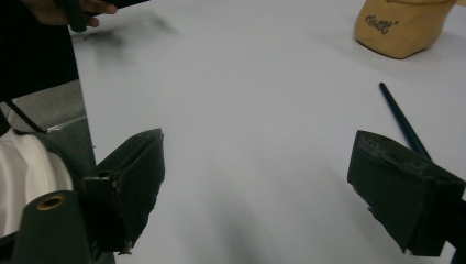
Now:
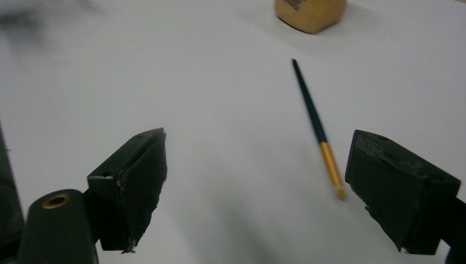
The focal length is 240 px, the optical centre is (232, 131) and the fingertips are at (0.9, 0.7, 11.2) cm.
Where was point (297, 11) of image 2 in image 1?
[384, 34]
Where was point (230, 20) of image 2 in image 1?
[305, 43]
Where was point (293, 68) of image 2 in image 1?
[381, 91]
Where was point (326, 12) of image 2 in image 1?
[420, 36]
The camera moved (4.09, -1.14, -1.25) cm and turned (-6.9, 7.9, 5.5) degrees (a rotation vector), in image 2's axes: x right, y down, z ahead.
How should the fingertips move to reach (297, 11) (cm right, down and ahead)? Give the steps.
Match in image 1: (384, 34)
Lens distortion: small
Without the rotation = (384, 34) rotated by (6.9, -7.9, -5.5) degrees = (338, -6)
Shift in x = 338 − 297 = 41 px
Pixels from centre = 338 − 232 = 106 px
Depth = (focal length × move right − pixels from centre × move ahead) / shift = (240 × 4.09 − 106 × (-1.25)) / 41 = (981.6 − (-132.5)) / 41 = 1114.1 / 41 = 27.2 cm
Right of the camera ≈ 7.4 cm
Down from the camera ≈ -13.8 cm
Offset = (right, down, depth) − fingertips = (7.4, -13.8, 27.2) − (0.9, 0.7, 11.2) = (6.5, -14.5, 16.0) cm
Between the fingers? no
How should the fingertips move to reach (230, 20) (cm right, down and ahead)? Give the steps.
Match in image 1: (305, 43)
Lens distortion: small
Without the rotation = (305, 43) rotated by (6.9, -7.9, -5.5) degrees = (263, 6)
Shift in x = 263 − 230 = 33 px
Pixels from centre = 263 − 232 = 31 px
Depth = (focal length × move right − pixels from centre × move ahead) / shift = (240 × 4.09 − 31 × (-1.25)) / 33 = (981.6 − (-38.75)) / 33 = 1020.35 / 33 = 30.9 cm
Right of the camera = (x − centre x) × depth / focal length = (230 − 232) × 30.9 / 240 = -0.3 cm
Down from the camera = (y − centre y) × depth / focal length = (20 − 131) × 30.9 / 240 = -14.3 cm
Offset = (right, down, depth) − fingertips = (-0.3, -14.3, 30.9) − (0.9, 0.7, 11.2) = (-1.2, -15.0, 19.7) cm
Between the fingers? no
